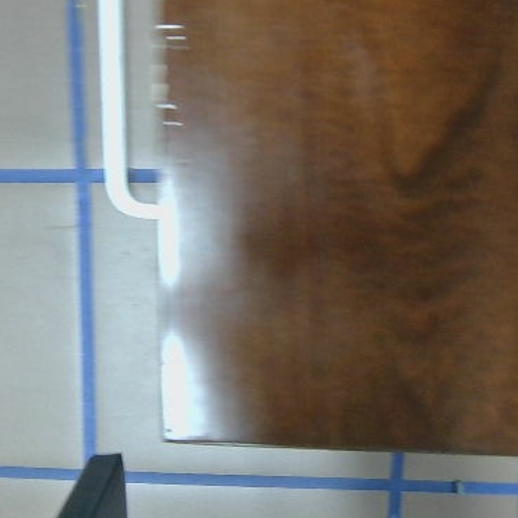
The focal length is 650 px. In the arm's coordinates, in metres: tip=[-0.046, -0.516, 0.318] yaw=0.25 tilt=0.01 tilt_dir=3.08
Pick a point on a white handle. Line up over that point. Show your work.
White handle: at (113, 63)
Going straight down, the gripper lands at: (302, 338)
Offset right in the image ≈ -0.126 m
Offset up in the image ≈ 0.149 m
Image right, in the arm's axes = (cos(yaw), sin(yaw)) = (cos(0.25), sin(0.25)) = (0.969, 0.247)
Image up, in the arm's axes = (-sin(yaw), cos(yaw)) = (-0.247, 0.969)
Move = offset right × image right + offset up × image up = -0.126 × (0.969, 0.247) + 0.149 × (-0.247, 0.969) = (-0.159, 0.113) m
Goal = tip + move = (-0.046, -0.516) + (-0.159, 0.113) = (-0.205, -0.403) m
Distance to move = √((-0.159)² + 0.113²) = 0.195 m
Lined up to begin with (within 0.02 m)? 0.195 ≥ 0.02, so no
